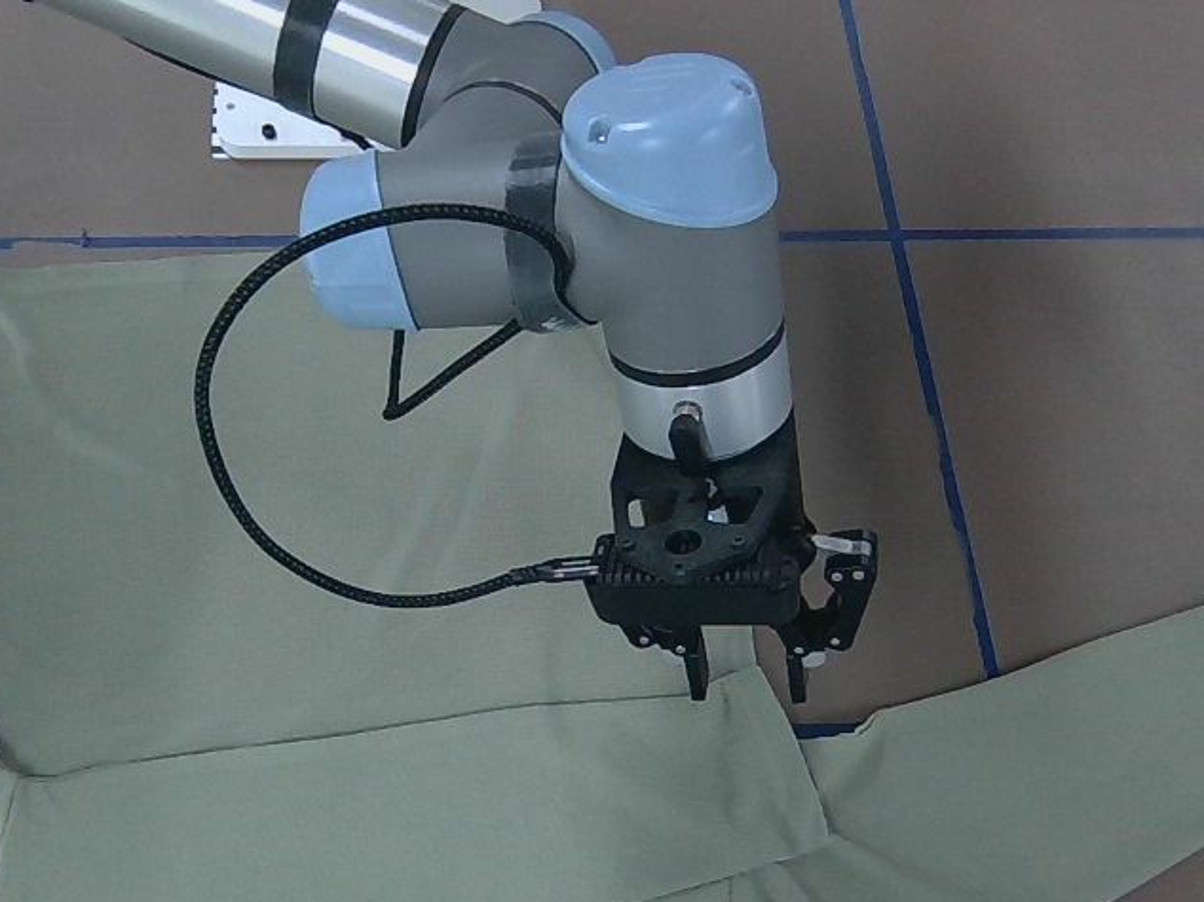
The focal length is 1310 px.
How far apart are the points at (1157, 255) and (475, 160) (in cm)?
73.5
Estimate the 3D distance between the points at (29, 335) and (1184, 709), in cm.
83.4
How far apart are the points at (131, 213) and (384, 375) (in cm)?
24.5
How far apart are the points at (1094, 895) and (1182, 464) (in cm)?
34.0
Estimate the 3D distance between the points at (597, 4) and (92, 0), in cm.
59.6
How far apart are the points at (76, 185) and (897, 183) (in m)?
0.647
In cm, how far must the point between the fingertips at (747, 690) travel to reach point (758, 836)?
15.1
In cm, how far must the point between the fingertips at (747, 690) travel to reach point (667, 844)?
15.2
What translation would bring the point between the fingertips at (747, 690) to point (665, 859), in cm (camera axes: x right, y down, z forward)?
-2.9, 11.3, 10.5
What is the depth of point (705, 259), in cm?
49.4
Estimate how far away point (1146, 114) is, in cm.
108.5
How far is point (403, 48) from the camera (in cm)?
61.6
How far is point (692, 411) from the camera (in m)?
0.536
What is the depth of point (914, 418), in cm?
95.9
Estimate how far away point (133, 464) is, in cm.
90.4
